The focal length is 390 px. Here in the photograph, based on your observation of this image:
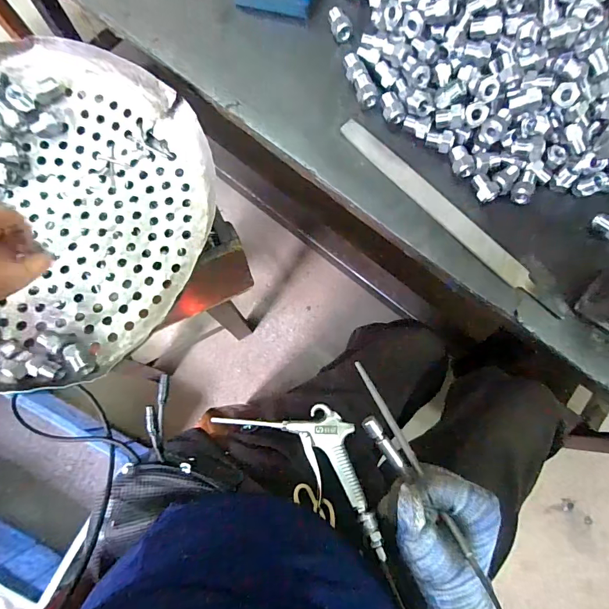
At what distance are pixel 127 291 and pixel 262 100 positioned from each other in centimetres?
26.0

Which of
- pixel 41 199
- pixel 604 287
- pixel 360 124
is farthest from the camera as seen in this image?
pixel 41 199

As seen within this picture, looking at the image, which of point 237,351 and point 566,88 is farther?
point 237,351

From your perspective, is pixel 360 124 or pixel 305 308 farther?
pixel 305 308

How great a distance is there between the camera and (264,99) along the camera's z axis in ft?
1.52

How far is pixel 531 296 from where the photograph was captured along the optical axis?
0.39 metres

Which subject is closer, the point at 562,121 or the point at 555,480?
the point at 562,121

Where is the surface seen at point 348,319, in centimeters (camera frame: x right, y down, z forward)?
(11.3, 4.2, 98.0)

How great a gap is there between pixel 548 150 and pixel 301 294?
0.67m

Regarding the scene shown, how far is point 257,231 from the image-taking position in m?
1.04

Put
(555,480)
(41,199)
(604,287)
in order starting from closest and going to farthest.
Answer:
(604,287) < (41,199) < (555,480)

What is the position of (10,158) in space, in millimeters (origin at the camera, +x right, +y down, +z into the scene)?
(-330, -163, 488)

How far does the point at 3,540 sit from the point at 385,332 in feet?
2.92

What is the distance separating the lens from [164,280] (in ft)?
1.48

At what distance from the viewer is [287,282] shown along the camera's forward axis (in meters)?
1.03

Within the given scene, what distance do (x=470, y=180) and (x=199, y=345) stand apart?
72.7 cm

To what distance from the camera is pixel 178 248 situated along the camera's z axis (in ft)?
1.50

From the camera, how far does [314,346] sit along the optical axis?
3.194ft

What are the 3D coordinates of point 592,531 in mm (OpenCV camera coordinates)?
(692, 547, 858)

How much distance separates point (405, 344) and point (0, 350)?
1.485 ft

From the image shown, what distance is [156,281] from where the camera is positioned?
45.0cm

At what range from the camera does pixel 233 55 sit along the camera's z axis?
47.9 centimetres

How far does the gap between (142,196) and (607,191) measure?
520 mm
